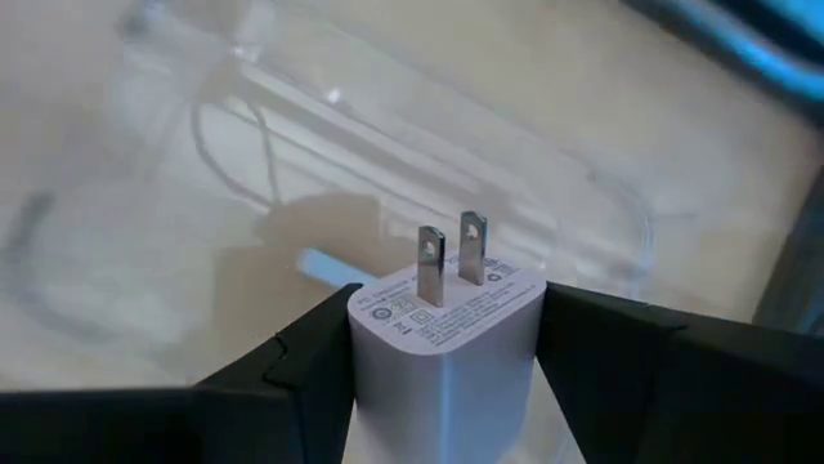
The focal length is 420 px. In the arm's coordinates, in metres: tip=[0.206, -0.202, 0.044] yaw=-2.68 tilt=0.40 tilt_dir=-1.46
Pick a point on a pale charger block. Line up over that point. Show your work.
Pale charger block: pixel (444, 329)
Where the gripper would land: (451, 301)
Offset right in the image ≈ -0.008 m
Offset up in the image ≈ -0.002 m
Image right, in the arm's axes = (cos(yaw), sin(yaw)) = (cos(-2.68), sin(-2.68)) = (-0.895, -0.445)
Image up, in the arm's axes = (-sin(yaw), cos(yaw)) = (0.445, -0.895)
Move = offset right · image right + offset up · image up = -0.008 · (-0.895, -0.445) + (-0.002) · (0.445, -0.895) = (0.006, 0.005) m
Target = tip + move = (0.206, -0.202) + (0.006, 0.005) = (0.212, -0.197) m
Length of the move = √(0.006² + 0.005²) = 0.008 m
Lined up already (within 0.02 m)? 0.008 < 0.02, so yes
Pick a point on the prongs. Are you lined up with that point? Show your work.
Prongs: pixel (433, 273)
Where the gripper would land: (451, 301)
Offset right in the image ≈ -0.009 m
Offset up in the image ≈ 0.009 m
Image right, in the arm's axes = (cos(yaw), sin(yaw)) = (cos(-2.68), sin(-2.68)) = (-0.895, -0.445)
Image up, in the arm's axes = (-sin(yaw), cos(yaw)) = (0.445, -0.895)
Move = offset right · image right + offset up · image up = -0.009 · (-0.895, -0.445) + 0.009 · (0.445, -0.895) = (0.012, -0.004) m
Target = tip + move = (0.206, -0.202) + (0.012, -0.004) = (0.218, -0.206) m
Length of the move = √(0.012² + (-0.004)²) = 0.013 m
Lined up (within 0.02 m)? 0.013 < 0.02, so yes
